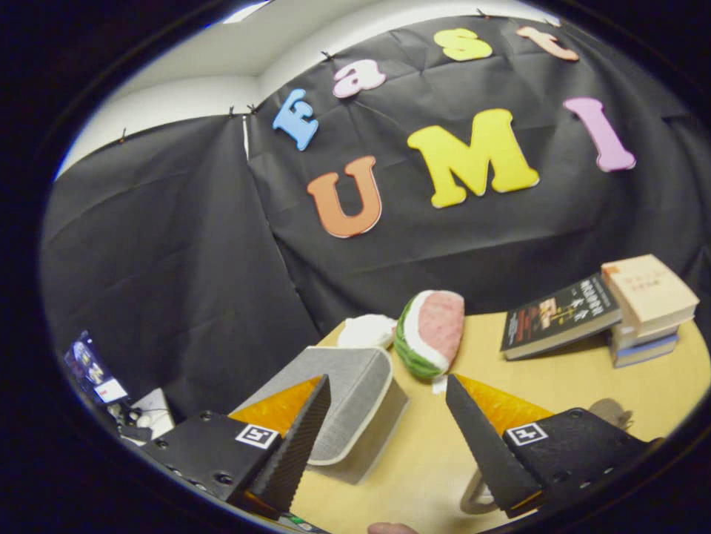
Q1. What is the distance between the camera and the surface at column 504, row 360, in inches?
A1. 15.6

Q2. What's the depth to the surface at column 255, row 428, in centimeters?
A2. 7.2

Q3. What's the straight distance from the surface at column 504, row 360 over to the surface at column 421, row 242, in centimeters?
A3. 52.1

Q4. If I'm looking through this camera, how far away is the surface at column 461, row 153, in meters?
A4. 0.616

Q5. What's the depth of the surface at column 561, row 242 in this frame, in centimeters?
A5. 52.0

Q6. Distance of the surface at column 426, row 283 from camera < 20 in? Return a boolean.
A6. false

